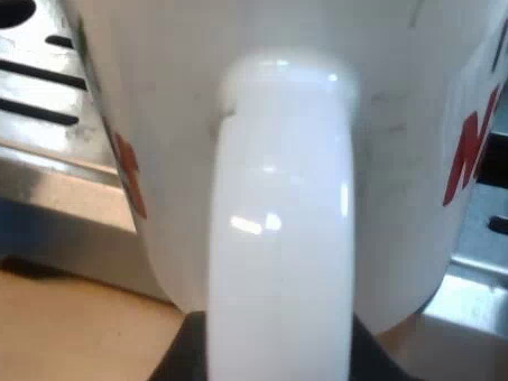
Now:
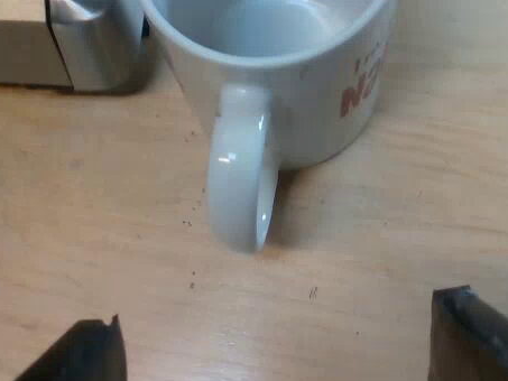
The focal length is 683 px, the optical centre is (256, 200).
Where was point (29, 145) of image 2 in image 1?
out of view
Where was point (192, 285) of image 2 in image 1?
out of view
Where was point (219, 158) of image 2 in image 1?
moved
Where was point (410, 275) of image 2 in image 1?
out of view
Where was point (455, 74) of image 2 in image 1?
out of view
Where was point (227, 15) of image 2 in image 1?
out of view
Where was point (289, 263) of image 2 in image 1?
out of view
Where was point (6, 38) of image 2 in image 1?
out of view
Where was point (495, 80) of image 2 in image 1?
out of view
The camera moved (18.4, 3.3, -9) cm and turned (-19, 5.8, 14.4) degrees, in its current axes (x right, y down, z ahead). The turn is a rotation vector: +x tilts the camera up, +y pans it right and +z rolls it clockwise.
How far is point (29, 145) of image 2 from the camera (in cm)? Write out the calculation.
In image 1: out of view, so can't triangulate
Depth by eye: about 29.6 cm
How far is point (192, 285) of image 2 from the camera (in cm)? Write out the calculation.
In image 1: out of view, so can't triangulate
Depth by eye: about 27.6 cm
